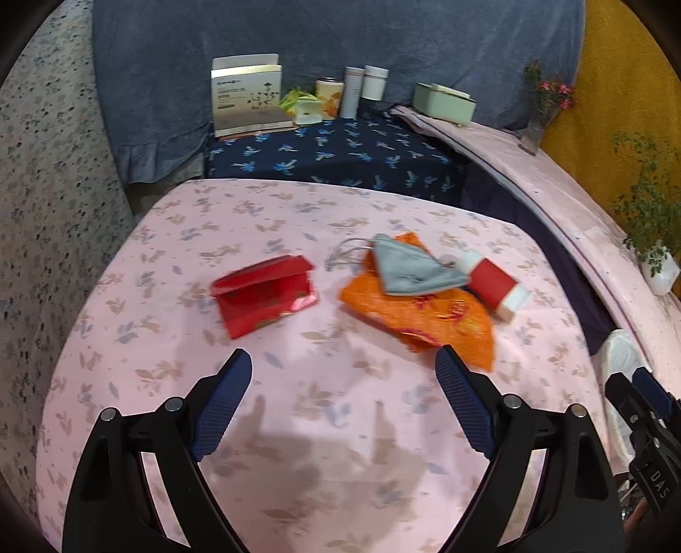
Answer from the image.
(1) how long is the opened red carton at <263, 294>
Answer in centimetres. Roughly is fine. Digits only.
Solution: 9
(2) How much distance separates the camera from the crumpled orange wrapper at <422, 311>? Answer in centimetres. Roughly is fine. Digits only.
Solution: 20
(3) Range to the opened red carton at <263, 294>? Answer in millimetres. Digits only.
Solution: 226
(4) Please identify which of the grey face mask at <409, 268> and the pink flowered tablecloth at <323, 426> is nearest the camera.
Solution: pink flowered tablecloth
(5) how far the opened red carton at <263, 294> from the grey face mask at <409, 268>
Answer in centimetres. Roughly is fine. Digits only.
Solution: 13
